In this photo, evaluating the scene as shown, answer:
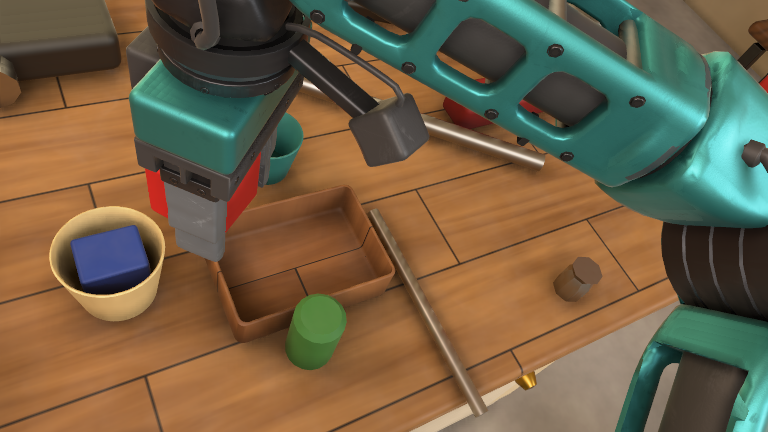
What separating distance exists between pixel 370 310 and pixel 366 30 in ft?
1.565

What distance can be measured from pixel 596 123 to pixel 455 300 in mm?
483

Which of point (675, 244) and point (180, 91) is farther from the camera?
point (675, 244)

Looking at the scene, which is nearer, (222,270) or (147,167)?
(147,167)

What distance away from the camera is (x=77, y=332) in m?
0.570

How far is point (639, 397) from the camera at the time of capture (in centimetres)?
29.6

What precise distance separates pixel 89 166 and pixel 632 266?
0.705 m

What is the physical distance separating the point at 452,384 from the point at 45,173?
51.4 centimetres

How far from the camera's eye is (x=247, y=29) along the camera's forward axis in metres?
0.226

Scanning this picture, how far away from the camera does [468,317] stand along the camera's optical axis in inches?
27.08

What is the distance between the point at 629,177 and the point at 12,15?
29.13 inches

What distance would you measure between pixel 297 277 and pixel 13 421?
29.4cm

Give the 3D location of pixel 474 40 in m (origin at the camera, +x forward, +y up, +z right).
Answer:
(0.221, 0.067, 0.035)

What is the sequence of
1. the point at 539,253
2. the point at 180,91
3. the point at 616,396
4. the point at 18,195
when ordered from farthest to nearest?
1. the point at 616,396
2. the point at 539,253
3. the point at 18,195
4. the point at 180,91

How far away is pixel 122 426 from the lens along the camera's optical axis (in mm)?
534

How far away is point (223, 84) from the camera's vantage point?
249mm

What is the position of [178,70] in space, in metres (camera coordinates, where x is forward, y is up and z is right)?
(0.249, 0.063, -0.088)

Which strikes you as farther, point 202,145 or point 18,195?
point 18,195

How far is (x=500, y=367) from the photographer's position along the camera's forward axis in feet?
2.171

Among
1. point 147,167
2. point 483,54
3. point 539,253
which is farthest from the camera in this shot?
point 539,253

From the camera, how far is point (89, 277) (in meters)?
0.525

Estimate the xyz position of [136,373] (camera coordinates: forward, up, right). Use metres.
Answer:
(0.562, -0.153, -0.240)

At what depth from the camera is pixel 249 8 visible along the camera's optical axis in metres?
0.220
